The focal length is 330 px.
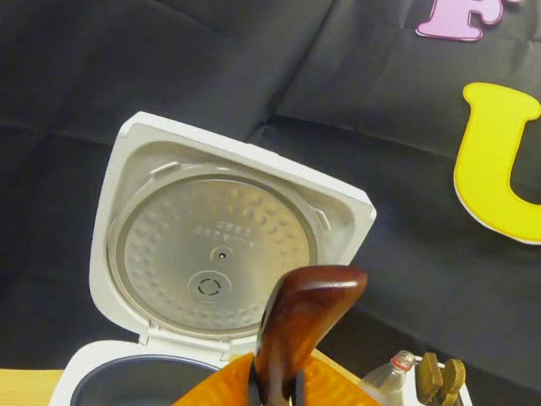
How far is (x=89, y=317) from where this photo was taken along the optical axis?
0.864 meters

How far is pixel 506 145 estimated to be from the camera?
0.499 metres

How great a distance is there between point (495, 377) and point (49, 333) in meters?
1.213

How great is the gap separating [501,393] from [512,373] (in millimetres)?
50

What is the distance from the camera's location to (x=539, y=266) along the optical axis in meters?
0.417

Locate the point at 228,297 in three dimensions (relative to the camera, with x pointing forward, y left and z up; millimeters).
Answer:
(294, 40, -102)

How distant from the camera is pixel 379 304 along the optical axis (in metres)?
0.601

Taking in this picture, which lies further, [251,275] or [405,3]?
[405,3]

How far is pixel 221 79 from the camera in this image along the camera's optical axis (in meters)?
0.804

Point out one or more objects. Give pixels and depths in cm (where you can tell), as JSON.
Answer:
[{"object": "brown wooden spoon", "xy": [299, 318], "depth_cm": 8.7}, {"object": "water bottle", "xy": [391, 373]}, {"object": "white toaster", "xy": [437, 398], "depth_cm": 31.3}, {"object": "white rice cooker", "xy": [100, 373]}]

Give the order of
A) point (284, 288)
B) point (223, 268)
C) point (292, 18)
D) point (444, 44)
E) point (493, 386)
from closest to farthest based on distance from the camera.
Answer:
point (284, 288), point (223, 268), point (493, 386), point (444, 44), point (292, 18)

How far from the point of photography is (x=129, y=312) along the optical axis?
28.5 cm

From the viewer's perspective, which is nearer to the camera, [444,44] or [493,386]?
[493,386]

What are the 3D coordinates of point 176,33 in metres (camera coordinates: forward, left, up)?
(0.692, 0.239, 0.494)

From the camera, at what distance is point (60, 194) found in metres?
0.700

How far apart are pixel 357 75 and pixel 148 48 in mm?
527

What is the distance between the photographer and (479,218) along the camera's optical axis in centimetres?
51.4

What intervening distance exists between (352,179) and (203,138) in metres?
0.512
